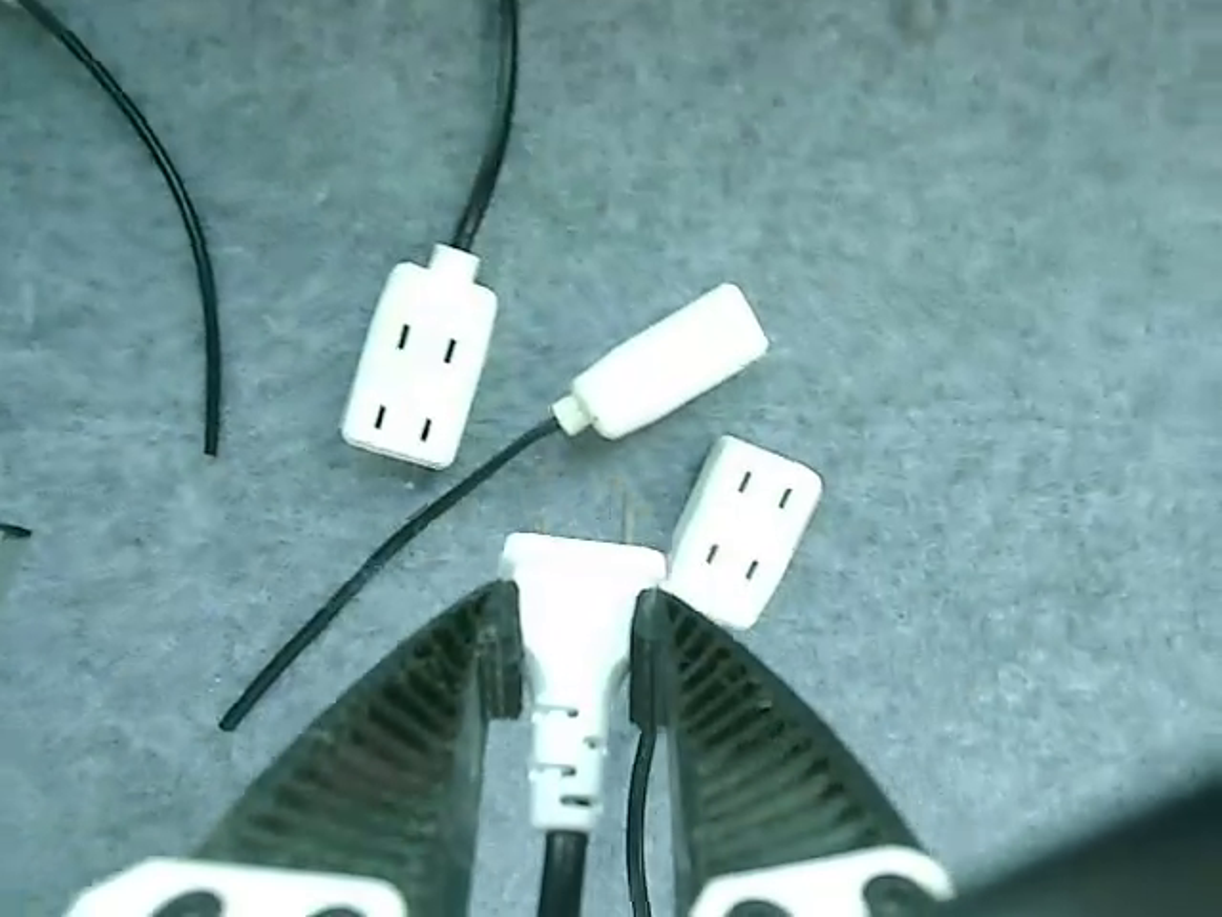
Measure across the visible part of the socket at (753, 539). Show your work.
Real span ≈ 3.2 cm
Edges: (687, 506), (791, 558)
Span in the image = √((791 − 687)² + (558 − 506)²) = 116 px
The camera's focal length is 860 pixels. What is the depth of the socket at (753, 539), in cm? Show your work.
Distance from the camera = focal length × real span / span in the image = 860 × 3.2 / 116 = 23.7 cm
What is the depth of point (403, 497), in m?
0.245
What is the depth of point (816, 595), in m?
0.259
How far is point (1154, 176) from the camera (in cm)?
25.4
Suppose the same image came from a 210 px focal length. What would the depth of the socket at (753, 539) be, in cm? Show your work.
Distance from the camera = focal length × real span / span in the image = 210 × 3.2 / 116 = 5.8 cm
